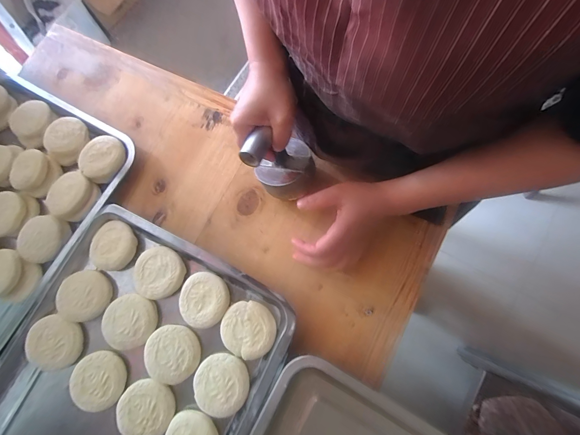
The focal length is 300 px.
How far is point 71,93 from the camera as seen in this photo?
53.7cm

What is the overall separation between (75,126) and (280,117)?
375mm

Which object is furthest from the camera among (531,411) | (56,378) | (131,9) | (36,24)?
(131,9)

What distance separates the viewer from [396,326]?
15.59 inches

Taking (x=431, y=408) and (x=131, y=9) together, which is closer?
(x=431, y=408)

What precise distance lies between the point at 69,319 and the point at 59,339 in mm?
27

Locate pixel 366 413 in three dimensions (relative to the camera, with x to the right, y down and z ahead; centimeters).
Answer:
(9.8, 25.0, 37.7)

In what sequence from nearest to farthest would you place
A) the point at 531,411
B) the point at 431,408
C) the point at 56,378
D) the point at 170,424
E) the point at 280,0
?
the point at 280,0 → the point at 170,424 → the point at 56,378 → the point at 531,411 → the point at 431,408

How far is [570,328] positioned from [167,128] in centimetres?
154.2

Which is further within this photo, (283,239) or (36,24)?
(36,24)

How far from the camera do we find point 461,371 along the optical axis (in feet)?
3.273

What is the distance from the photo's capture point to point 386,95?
20.6cm

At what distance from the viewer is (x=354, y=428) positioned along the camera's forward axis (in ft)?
1.424

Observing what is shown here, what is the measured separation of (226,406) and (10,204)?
44.3 centimetres

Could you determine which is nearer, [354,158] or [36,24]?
[354,158]

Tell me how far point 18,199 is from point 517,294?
1.517 meters

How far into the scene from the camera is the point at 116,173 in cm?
46.1

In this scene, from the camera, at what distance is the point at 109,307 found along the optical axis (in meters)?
0.401

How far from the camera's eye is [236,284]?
1.324ft

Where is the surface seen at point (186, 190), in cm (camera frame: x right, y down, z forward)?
(-16.4, -4.3, 46.9)

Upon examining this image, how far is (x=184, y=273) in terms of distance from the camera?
1.333 ft

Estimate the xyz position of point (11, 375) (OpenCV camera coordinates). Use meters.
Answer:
(-0.384, 0.218, 0.408)

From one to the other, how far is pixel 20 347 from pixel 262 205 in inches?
15.27
